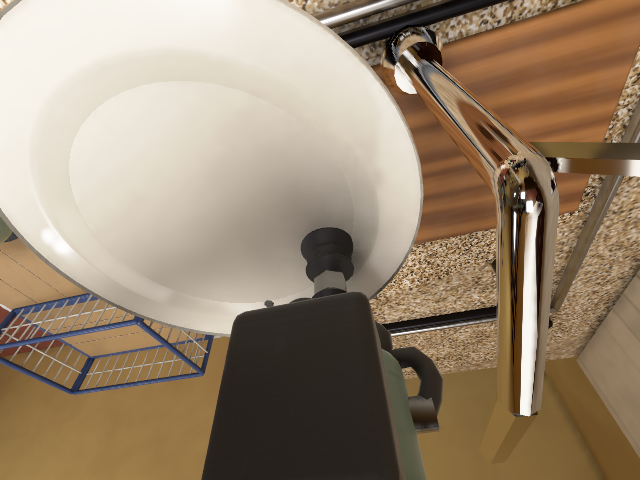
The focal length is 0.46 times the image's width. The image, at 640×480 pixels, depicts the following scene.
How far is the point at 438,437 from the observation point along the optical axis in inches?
63.23

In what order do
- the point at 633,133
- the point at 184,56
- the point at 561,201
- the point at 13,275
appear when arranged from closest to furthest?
the point at 184,56 < the point at 633,133 < the point at 561,201 < the point at 13,275

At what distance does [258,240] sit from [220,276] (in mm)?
32

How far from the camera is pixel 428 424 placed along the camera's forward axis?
0.255 ft

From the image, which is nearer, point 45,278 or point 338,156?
point 338,156

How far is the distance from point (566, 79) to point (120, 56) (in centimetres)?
58.5

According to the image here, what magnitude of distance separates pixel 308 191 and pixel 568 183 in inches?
26.15

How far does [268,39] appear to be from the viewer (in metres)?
0.078

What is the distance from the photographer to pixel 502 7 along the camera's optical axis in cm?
40.6

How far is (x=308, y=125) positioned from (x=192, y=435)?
2.391 metres

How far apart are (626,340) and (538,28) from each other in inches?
36.69

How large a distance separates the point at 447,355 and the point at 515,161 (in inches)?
42.23

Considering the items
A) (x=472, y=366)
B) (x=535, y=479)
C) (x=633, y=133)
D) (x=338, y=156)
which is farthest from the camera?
(x=535, y=479)

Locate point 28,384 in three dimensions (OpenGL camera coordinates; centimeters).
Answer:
(-249.0, -123.5, -260.8)

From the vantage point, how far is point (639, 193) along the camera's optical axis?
62.2cm

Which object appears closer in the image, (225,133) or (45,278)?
(225,133)

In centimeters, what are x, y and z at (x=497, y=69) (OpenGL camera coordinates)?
(25.4, 24.4, -43.7)

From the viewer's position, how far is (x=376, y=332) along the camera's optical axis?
0.066 m

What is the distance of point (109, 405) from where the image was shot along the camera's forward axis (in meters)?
2.257

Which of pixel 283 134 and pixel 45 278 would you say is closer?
pixel 283 134

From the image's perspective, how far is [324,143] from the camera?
0.102m

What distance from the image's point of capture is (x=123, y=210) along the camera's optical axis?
0.121m

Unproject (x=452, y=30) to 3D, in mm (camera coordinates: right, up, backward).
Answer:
(183, 290, -422)
